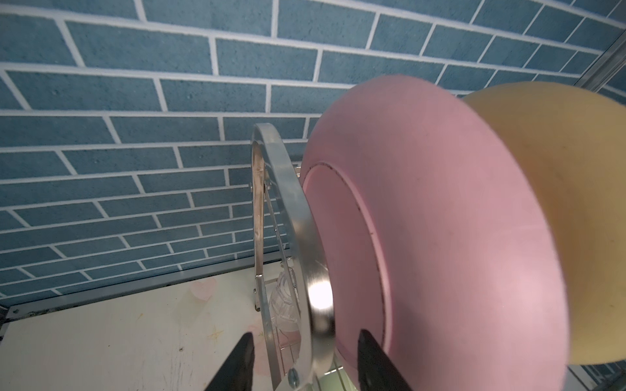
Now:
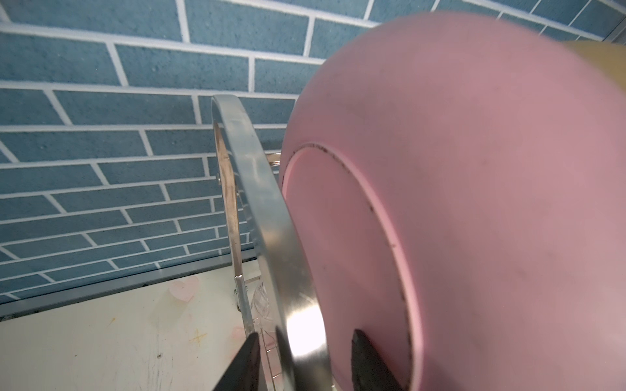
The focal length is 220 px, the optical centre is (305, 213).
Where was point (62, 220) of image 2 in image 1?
[104, 224]
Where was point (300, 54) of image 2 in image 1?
[310, 80]
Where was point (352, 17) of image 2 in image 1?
[355, 48]
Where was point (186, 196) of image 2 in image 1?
[208, 203]
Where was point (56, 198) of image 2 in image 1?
[101, 205]
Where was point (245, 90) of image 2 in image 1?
[263, 111]
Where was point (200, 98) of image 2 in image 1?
[224, 119]
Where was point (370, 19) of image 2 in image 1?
[371, 48]
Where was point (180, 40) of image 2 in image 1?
[211, 73]
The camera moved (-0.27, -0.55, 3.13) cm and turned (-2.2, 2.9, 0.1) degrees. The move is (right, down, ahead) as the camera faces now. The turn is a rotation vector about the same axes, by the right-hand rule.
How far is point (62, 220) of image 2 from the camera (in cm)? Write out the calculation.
Match in image 1: (104, 224)
Lens distortion: small
Corrected for the turn = (104, 224) rotated by (2.2, -2.9, -0.1) degrees = (83, 216)
Disparity in x = 83 - 62 = 21 px
Pixels from centre = 83 - 305 = -222 px
Depth = (focal length * move right - pixels from centre * move ahead) / disparity = (220 * (-0.27) - (-222) * 3.13) / 21 = (-59.4 - (-694.86)) / 21 = 635.46 / 21 = 30.3 cm
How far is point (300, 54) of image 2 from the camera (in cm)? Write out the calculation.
Match in image 1: (310, 80)
Lens distortion: small, but non-square pixels can throw off triangulation
Depth by eye ≈ 25.1 cm
